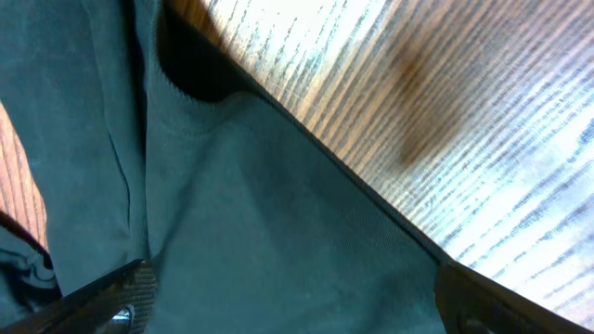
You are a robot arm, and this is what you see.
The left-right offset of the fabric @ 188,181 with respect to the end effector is 55 millimeters to the left.
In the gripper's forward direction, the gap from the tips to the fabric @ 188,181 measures 66 millimeters.
